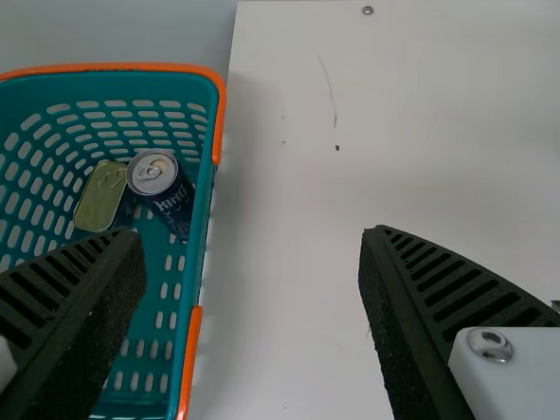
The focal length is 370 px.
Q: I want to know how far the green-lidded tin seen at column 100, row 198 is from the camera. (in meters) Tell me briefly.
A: Estimated at 0.486 m.
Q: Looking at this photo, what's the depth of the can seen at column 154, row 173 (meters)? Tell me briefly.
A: Maybe 0.375 m.
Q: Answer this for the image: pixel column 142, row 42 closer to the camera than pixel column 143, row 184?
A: no
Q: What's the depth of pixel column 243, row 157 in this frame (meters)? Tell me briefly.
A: 0.396 m from the camera.
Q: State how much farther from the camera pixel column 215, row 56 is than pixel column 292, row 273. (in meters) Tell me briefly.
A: Around 0.219 m, I think.
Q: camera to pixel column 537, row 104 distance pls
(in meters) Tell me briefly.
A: Looks like 0.404 m.
